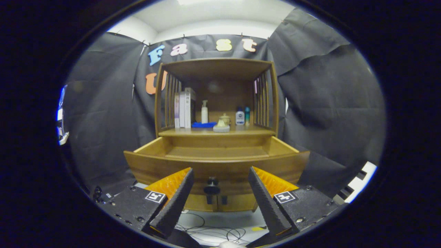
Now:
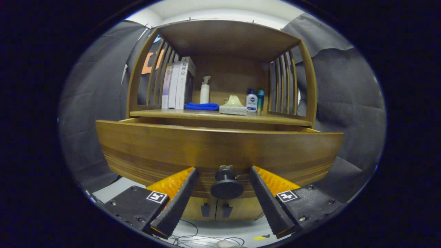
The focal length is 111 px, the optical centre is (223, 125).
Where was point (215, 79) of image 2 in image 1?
[212, 100]
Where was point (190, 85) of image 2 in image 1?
[193, 109]
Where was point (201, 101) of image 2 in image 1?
[202, 120]
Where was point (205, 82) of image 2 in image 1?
[204, 105]
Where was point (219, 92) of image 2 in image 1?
[215, 111]
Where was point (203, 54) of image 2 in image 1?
[199, 77]
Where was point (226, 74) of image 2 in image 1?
[221, 94]
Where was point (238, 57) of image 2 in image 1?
[230, 78]
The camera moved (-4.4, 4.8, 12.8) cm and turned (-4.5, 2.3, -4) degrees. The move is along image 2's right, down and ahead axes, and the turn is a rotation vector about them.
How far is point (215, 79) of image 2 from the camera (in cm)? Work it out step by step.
In image 1: (212, 100)
Lens distortion: too large to triangulate
Depth ≈ 62.8 cm
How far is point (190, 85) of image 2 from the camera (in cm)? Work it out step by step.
In image 1: (193, 109)
Lens distortion: too large to triangulate
Depth ≈ 53.0 cm
